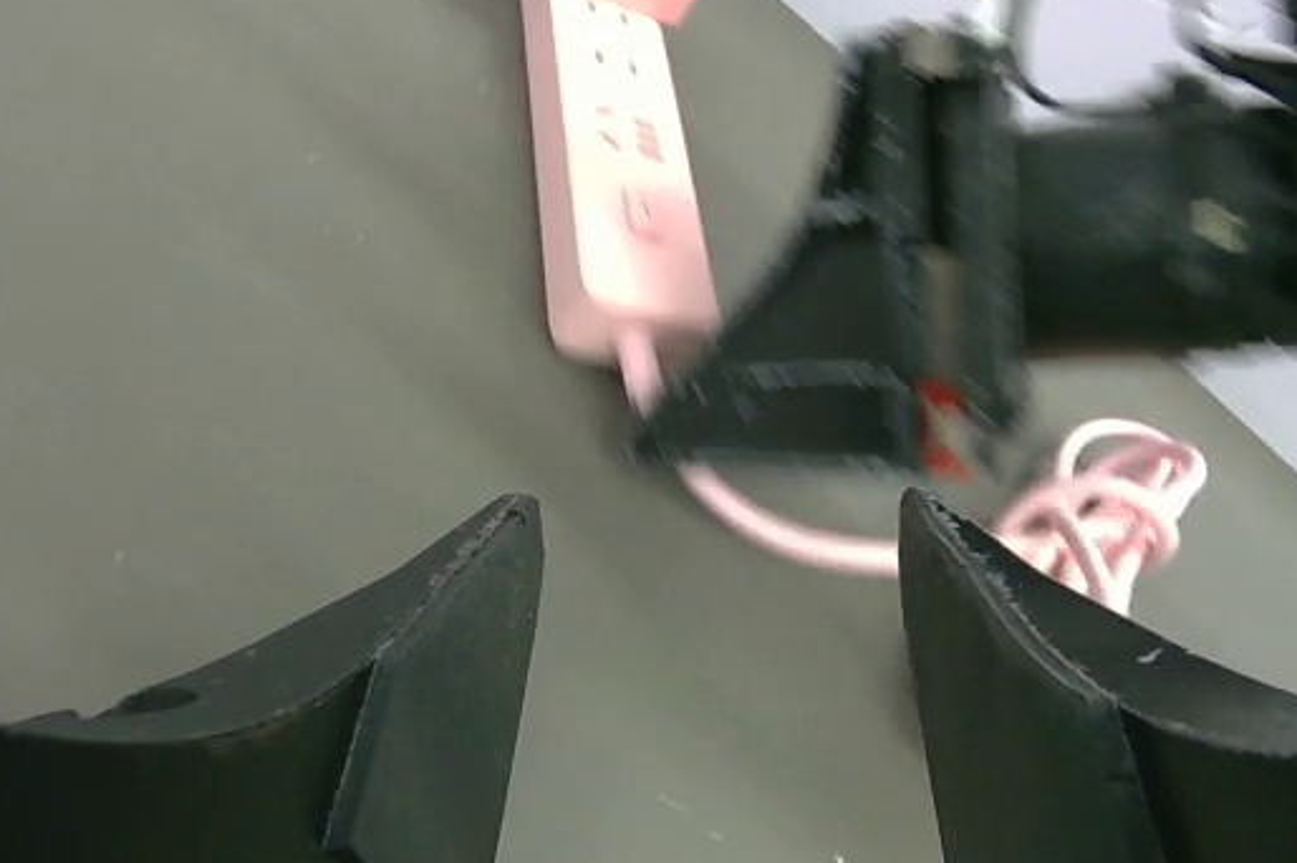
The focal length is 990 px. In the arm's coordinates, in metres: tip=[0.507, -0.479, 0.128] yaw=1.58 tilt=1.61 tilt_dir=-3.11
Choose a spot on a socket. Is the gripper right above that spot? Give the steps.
Socket: at (622, 220)
Going straight down, the gripper lands at: (499, 742)
Gap right in the picture ~ 0.002 m
Gap up in the picture ~ 0.147 m
Picture right, in the arm's axes = (cos(yaw), sin(yaw)) = (cos(1.58), sin(1.58)) = (-0.009, 1.000)
Picture up, in the arm's axes = (-sin(yaw), cos(yaw)) = (-1.000, -0.009)
Move = gap right * picture right + gap up * picture up = 0.002 * (-0.009, 1.000) + 0.147 * (-1.000, -0.009) = (-0.147, 0.001) m
Goal = tip + move = (0.507, -0.479) + (-0.147, 0.001) = (0.360, -0.478) m
Length of the move = sqrt((-0.147)**2 + 0.001**2) = 0.147 m
Lined up (within 0.02 m)? 0.147 >= 0.02, so no
